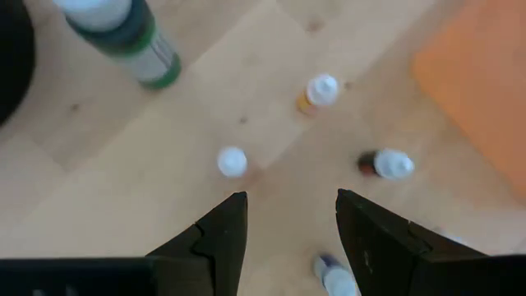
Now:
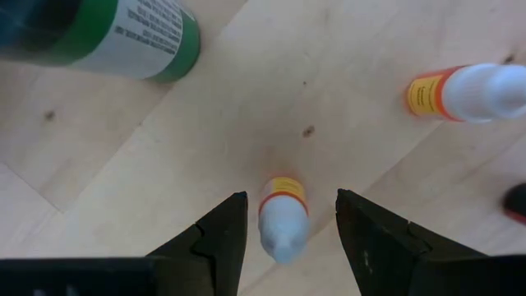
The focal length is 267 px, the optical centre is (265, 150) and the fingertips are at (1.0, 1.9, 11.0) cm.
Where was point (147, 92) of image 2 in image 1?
[143, 95]
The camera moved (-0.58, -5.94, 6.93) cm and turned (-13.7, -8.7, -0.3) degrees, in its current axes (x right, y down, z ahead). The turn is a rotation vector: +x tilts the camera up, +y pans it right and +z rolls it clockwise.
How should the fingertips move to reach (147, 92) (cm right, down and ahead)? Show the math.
Match in image 1: (143, 95)
Lens distortion: small
With the camera's turn undone = (143, 95) rotated by (13.7, 8.7, 0.3) degrees = (182, 28)
Disparity in y = 28 - 92 = -64 px
Pixels from centre = 28 - 150 = -122 px
Depth = (focal length * move down - pixels from centre * move ahead) / disparity = (267 * (-5.94) - (-122) * 6.93) / (-64) = (-1585.98 - (-845.46)) / (-64) = -740.52 / (-64) = 11.6 cm
Right of the camera = (x - centre x) * depth / focal length = (147 - 265) * 11.6 / 267 = -5.1 cm
Down from the camera = (y - centre y) * depth / focal length = (92 - 150) * 11.6 / 267 = -2.5 cm
From the fingertips = (right, down, depth) - fingertips = (-5.1, -2.5, 11.6) - (1.0, 1.9, 11.0) = (-6.1, -4.4, 0.6) cm
Is that point where the fingertips would close? no
